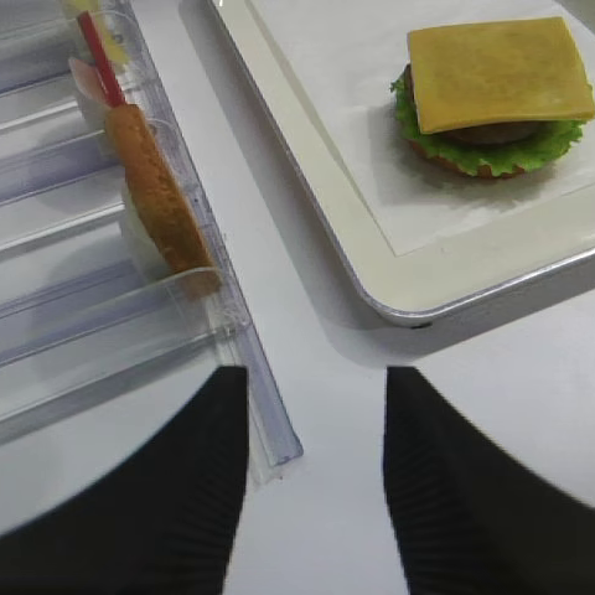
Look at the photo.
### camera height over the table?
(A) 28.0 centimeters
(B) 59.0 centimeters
A

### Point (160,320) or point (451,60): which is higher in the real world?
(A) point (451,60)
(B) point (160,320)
A

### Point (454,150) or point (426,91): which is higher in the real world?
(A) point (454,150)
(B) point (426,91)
B

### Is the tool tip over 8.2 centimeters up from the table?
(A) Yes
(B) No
A

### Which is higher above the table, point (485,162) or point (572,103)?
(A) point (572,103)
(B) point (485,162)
A

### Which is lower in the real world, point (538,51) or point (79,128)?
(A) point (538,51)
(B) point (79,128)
B

